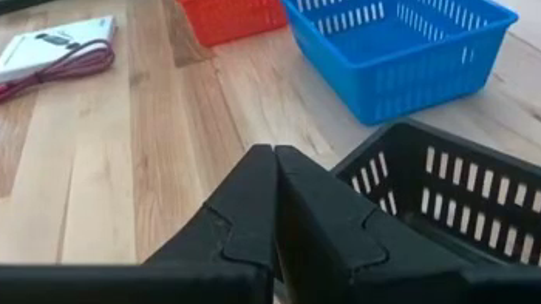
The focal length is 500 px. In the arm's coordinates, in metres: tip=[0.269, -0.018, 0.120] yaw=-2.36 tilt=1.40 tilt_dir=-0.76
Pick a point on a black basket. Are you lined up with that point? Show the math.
Black basket: pixel (510, 213)
Where the gripper would land if it went straight down: below the image
Gap right in the image ≈ 0.097 m
Gap up in the image ≈ 0.074 m
Image right, in the arm's axes = (cos(yaw), sin(yaw)) = (cos(-2.36), sin(-2.36)) = (-0.710, -0.704)
Image up, in the arm's axes = (-sin(yaw), cos(yaw)) = (0.704, -0.710)
Move = gap right × image right + gap up × image up = 0.097 × (-0.710, -0.704) + 0.074 × (0.704, -0.710) = (-0.017, -0.121) m
Goal = tip + move = (0.269, -0.018) + (-0.017, -0.121) = (0.252, -0.139) m
Length of the move = √((-0.017)² + (-0.121)²) = 0.122 m
Lined up (within 0.02 m)? 0.122 ≥ 0.02, so no
